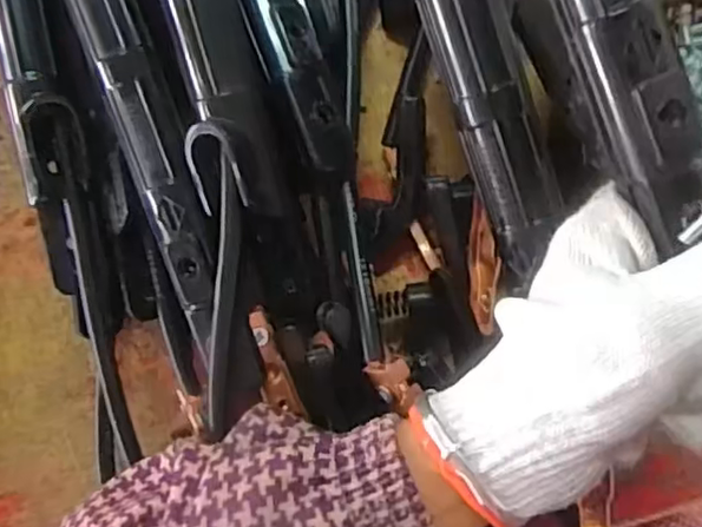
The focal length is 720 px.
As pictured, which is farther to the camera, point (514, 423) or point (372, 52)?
point (372, 52)

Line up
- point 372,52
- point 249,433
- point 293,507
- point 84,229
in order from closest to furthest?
point 293,507, point 249,433, point 84,229, point 372,52

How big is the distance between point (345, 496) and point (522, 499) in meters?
0.057

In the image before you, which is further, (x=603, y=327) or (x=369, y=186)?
(x=369, y=186)

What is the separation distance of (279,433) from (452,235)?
0.112 meters

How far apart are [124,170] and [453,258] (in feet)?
0.473

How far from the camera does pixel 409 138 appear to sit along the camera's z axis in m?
0.321

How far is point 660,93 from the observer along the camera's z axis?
22.1 centimetres

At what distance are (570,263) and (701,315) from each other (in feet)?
0.148

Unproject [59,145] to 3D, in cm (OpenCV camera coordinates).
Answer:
(-12.5, -5.0, 30.0)

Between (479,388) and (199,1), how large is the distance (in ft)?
0.572

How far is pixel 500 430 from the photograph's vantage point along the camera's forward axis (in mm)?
228

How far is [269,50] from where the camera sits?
288 millimetres

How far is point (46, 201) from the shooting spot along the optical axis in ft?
0.982

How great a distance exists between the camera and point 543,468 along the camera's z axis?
227 millimetres

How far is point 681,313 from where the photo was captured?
8.31 inches

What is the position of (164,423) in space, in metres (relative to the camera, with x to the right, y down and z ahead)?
(-0.098, 0.084, 0.367)

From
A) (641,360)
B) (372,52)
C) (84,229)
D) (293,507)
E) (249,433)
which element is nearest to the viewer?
(641,360)

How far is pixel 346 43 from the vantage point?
315 millimetres

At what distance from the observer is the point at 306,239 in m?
0.298

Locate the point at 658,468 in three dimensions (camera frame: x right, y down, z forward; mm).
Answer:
(145, 98, 350)

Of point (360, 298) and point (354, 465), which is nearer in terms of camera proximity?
point (354, 465)

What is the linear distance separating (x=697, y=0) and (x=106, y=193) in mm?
268
